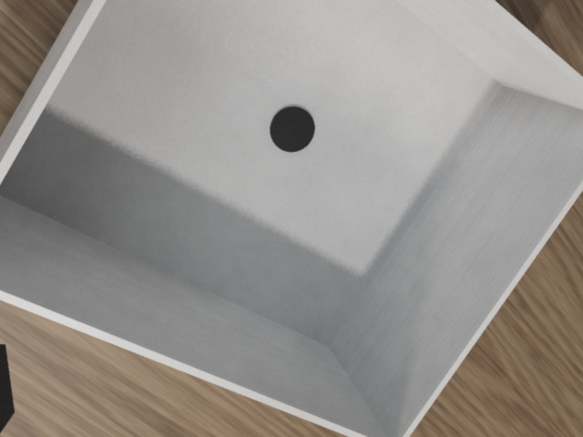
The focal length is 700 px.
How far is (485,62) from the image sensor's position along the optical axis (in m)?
0.305

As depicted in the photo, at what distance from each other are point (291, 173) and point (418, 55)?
78 mm

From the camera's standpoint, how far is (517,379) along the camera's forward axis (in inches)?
15.77

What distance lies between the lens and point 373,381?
0.308 m

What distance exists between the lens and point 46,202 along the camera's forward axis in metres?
0.286

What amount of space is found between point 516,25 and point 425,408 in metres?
0.149

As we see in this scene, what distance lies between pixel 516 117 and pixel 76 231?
0.197m

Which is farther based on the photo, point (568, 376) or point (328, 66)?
point (568, 376)

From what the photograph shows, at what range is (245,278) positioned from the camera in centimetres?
32.4

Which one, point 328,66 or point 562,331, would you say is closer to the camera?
point 328,66

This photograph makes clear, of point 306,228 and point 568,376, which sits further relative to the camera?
point 568,376

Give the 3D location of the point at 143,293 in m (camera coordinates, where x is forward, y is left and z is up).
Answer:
(0.273, 0.058, -0.029)

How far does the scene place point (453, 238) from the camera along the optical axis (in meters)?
0.307

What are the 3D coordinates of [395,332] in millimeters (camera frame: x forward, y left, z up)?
(311, -47, -51)

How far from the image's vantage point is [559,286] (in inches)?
15.17

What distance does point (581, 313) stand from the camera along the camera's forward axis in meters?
0.397

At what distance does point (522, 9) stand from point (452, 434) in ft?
0.779
